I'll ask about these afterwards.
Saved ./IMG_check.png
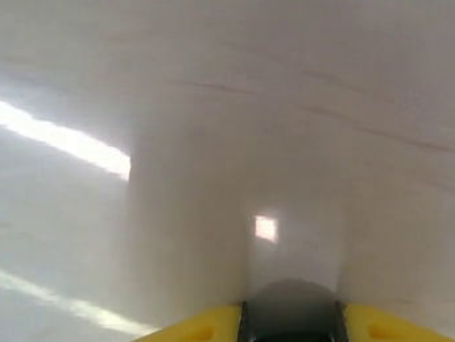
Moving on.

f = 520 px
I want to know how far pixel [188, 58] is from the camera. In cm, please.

7.0 cm

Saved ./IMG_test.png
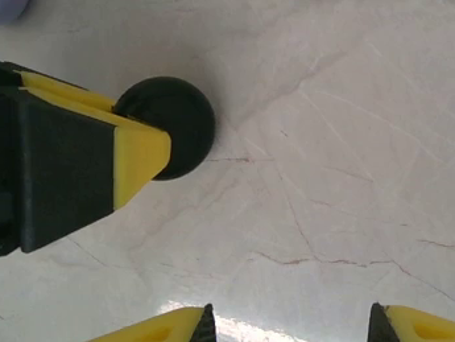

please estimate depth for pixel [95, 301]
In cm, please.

30.4 cm

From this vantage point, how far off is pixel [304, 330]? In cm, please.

24.9 cm

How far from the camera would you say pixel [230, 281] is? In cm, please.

26.5 cm

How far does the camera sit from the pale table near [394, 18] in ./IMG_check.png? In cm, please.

6.5 cm

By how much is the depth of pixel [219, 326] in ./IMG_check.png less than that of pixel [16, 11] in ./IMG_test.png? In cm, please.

21.8 cm

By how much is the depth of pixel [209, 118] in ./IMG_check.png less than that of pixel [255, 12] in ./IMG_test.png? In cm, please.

17.0 cm

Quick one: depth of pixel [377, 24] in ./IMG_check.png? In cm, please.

6.6 cm

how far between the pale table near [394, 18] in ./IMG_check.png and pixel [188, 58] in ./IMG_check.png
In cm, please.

2.8 cm

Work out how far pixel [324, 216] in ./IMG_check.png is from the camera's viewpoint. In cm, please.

8.2 cm

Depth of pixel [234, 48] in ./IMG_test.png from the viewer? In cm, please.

25.1 cm

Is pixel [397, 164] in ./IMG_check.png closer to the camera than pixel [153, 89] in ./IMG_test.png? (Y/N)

Y

